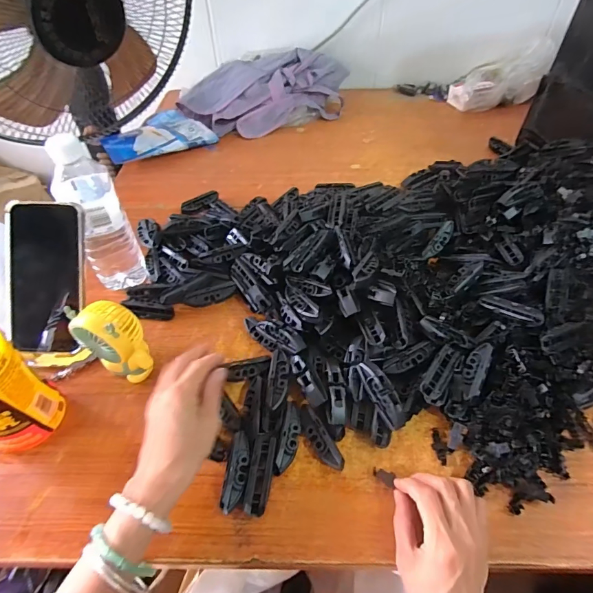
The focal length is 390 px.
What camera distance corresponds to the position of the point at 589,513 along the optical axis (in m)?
0.37

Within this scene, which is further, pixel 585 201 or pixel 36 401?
pixel 585 201

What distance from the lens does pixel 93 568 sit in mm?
303

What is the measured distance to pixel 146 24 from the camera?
0.67 meters

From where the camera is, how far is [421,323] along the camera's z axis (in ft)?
1.45

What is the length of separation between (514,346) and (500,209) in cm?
21.9

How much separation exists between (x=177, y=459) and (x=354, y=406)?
0.612 ft

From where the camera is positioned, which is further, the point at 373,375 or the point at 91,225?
the point at 91,225

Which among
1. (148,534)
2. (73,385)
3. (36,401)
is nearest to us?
(148,534)

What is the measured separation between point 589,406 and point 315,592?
571 mm

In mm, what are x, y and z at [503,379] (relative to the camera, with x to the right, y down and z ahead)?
(218, 86, 414)

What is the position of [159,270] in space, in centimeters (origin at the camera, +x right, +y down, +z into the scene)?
(-19.4, -3.9, 55.3)

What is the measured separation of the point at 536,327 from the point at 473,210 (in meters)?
0.21

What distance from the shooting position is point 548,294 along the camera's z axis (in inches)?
18.72

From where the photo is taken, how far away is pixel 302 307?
1.488ft

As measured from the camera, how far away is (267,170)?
73.8 centimetres

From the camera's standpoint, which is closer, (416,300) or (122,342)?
(122,342)

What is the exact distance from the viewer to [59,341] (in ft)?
1.64

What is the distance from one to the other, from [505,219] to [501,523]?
385 millimetres

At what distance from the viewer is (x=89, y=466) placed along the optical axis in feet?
1.33

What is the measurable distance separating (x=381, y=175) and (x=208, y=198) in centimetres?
32.4

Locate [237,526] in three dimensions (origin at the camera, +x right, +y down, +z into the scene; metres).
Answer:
(-0.053, 0.209, 0.370)

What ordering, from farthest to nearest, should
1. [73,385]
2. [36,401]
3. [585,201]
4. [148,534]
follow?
[585,201]
[73,385]
[36,401]
[148,534]
